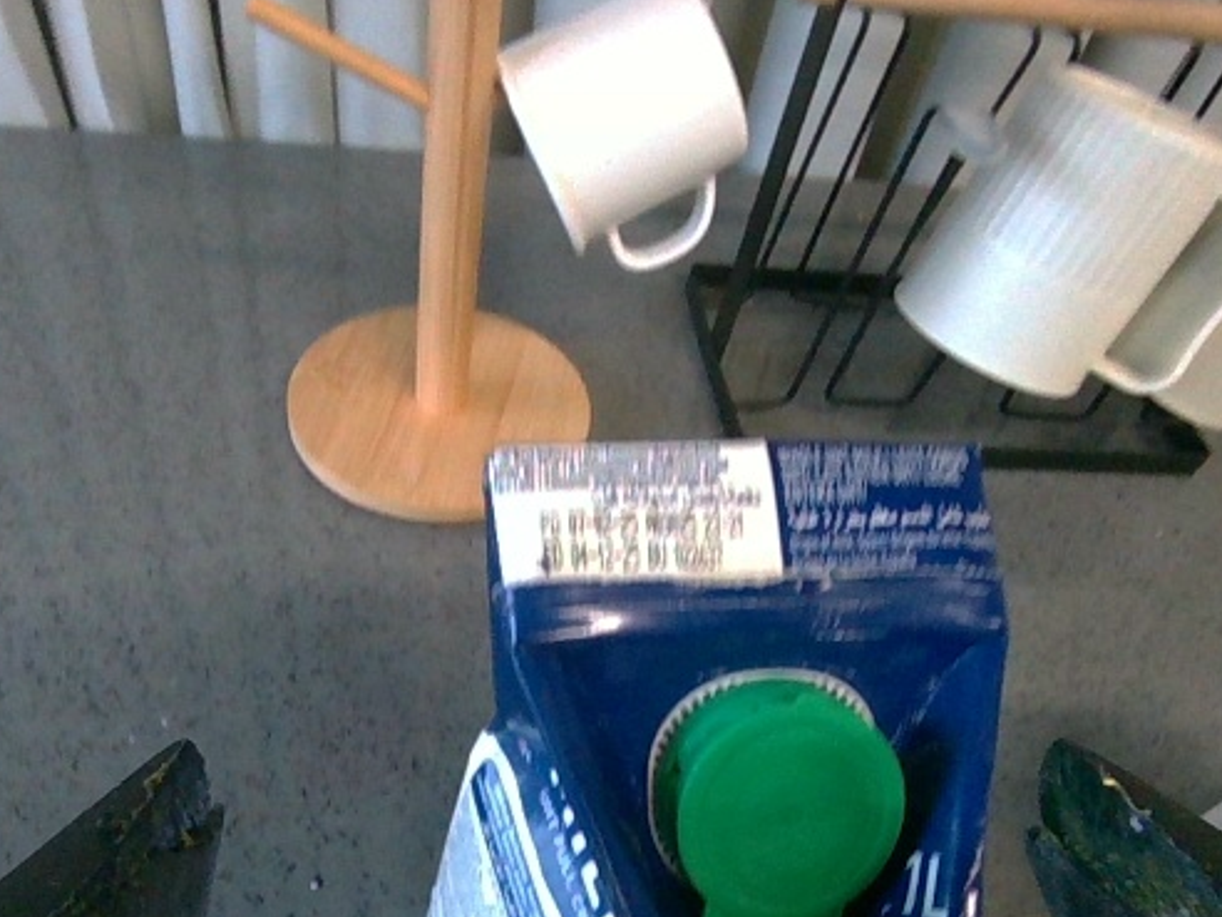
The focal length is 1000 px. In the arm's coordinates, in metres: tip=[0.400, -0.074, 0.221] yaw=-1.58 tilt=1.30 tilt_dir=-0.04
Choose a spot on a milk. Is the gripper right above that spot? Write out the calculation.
Milk: pixel (741, 756)
Going straight down, the gripper lands at: (572, 854)
Gap right in the image ~ 0.020 m
Gap up in the image ~ 0.009 m
Image right, in the arm's axes = (cos(yaw), sin(yaw)) = (cos(-1.58), sin(-1.58)) = (-0.009, -1.000)
Image up, in the arm's axes = (-sin(yaw), cos(yaw)) = (1.000, -0.009)
Move = gap right * image right + gap up * image up = 0.020 * (-0.009, -1.000) + 0.009 * (1.000, -0.009) = (0.009, -0.020) m
Target = tip + move = (0.400, -0.074) + (0.009, -0.020) = (0.409, -0.094) m
Distance to move = sqrt(0.009**2 + (-0.020)**2) = 0.022 m
Lined up (within 0.02 m)? 0.022 >= 0.02, so no
